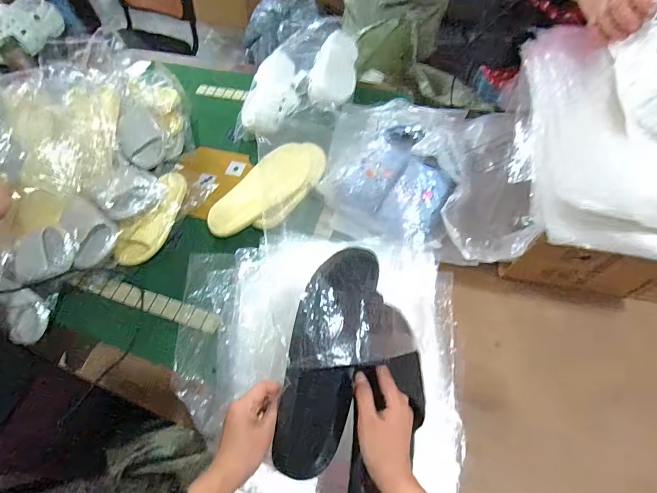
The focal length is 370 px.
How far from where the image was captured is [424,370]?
2.031 ft

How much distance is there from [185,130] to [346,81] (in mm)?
430

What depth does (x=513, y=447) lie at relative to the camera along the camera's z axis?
643 millimetres

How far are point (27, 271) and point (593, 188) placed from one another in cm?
92.6

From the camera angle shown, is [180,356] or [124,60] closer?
[180,356]

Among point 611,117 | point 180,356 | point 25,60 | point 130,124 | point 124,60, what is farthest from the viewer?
point 124,60

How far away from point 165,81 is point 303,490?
36.56 inches

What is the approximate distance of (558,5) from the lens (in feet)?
2.55

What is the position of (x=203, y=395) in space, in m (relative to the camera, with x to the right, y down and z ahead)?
(-0.209, 0.249, 0.603)

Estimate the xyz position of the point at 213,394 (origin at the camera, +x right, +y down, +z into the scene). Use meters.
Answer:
(-0.190, 0.243, 0.596)

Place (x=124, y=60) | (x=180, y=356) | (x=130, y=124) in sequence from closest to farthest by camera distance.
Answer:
(x=180, y=356)
(x=130, y=124)
(x=124, y=60)

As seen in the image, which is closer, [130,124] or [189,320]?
[189,320]

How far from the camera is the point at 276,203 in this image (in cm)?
79.7

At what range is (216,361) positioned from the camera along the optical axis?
62.5 cm

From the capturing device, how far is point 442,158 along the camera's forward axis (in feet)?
2.54

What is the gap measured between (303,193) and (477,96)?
0.52 meters

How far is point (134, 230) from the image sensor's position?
28.58 inches

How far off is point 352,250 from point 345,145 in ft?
1.70

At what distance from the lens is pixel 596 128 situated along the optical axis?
0.56 m

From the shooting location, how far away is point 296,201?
0.82m

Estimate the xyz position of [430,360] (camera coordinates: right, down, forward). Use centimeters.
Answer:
(16.1, 18.3, 62.1)

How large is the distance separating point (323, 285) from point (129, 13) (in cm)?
191.2
